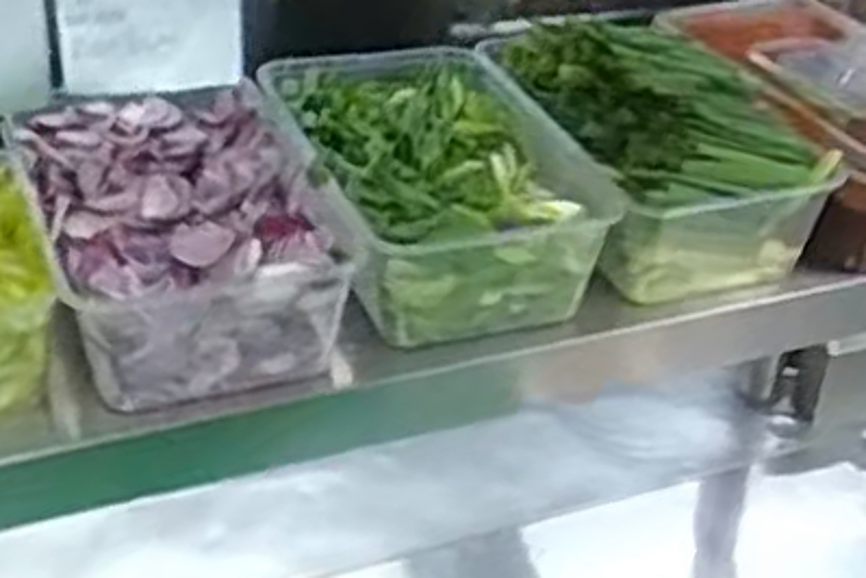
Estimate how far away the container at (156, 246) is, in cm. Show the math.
Endpoints: (143, 93), (250, 390)
True span ≈ 18.4 cm
Span in the image = √((250 - 143)² + (390 - 93)²) = 316 px
Focal length ≈ 1380 px
Distance from the camera = focal length · true span / span in the image = 1380 · 18.4 / 316 = 80.4 cm
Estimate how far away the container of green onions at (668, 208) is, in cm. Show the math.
Endpoints: (599, 19), (748, 286)
True span ≈ 20.8 cm
Span in the image = √((748 - 599)² + (286 - 19)²) = 306 px
Distance from the camera = focal length · true span / span in the image = 1380 · 20.8 / 306 = 93.8 cm
